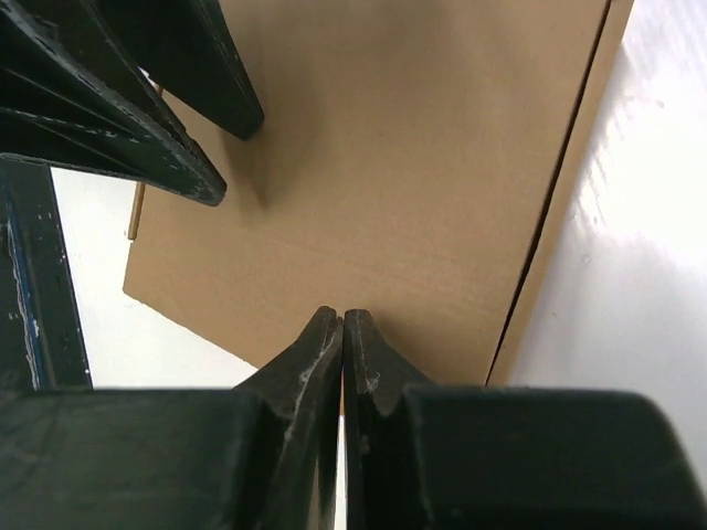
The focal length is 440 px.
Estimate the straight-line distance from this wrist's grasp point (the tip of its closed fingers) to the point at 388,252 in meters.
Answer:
0.028

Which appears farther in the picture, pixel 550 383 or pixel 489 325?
pixel 550 383

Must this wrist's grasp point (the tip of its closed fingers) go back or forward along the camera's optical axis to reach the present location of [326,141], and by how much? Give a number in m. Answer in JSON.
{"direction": "forward", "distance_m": 0.021}

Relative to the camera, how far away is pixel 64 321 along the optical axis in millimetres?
321

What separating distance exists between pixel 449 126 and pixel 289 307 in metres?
0.093

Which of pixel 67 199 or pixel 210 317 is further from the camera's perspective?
pixel 67 199

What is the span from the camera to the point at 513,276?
0.449 feet

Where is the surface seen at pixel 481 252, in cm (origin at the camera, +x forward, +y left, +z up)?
(14.1, -4.3, 0.3)

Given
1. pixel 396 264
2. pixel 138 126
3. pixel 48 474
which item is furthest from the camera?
pixel 396 264

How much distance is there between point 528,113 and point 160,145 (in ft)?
0.379

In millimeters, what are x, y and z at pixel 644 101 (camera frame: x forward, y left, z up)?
(146, -100, 55)

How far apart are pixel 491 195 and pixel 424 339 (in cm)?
5.3

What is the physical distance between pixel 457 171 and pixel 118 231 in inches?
9.38

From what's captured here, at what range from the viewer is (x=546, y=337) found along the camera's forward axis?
6.36 inches

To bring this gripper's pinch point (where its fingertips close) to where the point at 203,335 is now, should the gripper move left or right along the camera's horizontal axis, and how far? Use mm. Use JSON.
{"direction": "left", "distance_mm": 67}

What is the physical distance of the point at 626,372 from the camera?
149 millimetres

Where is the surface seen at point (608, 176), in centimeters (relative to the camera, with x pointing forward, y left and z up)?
(15.1, -9.0, 3.0)

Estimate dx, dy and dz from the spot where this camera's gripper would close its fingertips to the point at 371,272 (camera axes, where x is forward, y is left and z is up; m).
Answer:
(0.012, -0.010, 0.015)

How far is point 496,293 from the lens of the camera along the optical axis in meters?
0.139

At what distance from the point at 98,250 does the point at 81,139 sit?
0.594 ft

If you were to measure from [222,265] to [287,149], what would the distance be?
61 millimetres

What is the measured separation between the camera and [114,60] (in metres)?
0.113

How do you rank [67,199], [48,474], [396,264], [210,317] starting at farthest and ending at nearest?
1. [67,199]
2. [210,317]
3. [396,264]
4. [48,474]

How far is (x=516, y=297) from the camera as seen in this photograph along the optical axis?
0.138m

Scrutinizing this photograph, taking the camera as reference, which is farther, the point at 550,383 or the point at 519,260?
the point at 550,383

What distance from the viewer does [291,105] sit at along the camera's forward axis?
0.178 m

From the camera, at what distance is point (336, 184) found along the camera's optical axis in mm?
168
